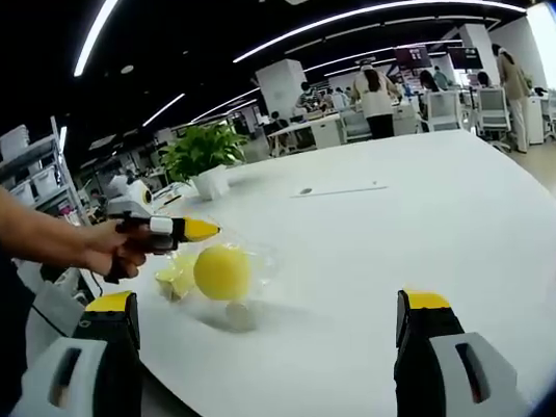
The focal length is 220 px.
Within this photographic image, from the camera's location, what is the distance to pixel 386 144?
0.865 meters

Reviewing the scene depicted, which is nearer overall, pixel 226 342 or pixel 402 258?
pixel 226 342

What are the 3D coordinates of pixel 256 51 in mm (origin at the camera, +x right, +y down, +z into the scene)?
(-408, -3173, 3590)

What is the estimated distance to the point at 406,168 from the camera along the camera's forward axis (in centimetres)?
56.8

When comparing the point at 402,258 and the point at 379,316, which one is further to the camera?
the point at 402,258

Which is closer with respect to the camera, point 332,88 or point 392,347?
point 392,347

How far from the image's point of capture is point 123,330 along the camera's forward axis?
6.3 cm

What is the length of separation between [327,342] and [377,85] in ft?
8.935

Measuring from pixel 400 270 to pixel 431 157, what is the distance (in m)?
0.510

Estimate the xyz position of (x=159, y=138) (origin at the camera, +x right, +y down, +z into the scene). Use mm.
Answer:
(-3190, -1863, 5074)

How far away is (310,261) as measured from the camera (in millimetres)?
367

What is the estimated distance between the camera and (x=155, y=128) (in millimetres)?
5166

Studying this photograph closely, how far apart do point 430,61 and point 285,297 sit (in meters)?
3.592

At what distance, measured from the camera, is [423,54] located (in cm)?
201.4

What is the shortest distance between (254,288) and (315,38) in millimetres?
5585

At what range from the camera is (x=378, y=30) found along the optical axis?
3.633 meters

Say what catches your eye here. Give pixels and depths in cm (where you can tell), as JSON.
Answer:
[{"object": "potted plant", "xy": [203, 151], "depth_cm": 81.7}, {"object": "small yellow-green block", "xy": [173, 282], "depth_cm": 36.0}, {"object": "white table", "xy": [400, 214], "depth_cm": 38.9}, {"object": "clear plastic bag", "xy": [259, 258]}]

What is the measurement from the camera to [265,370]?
0.202m
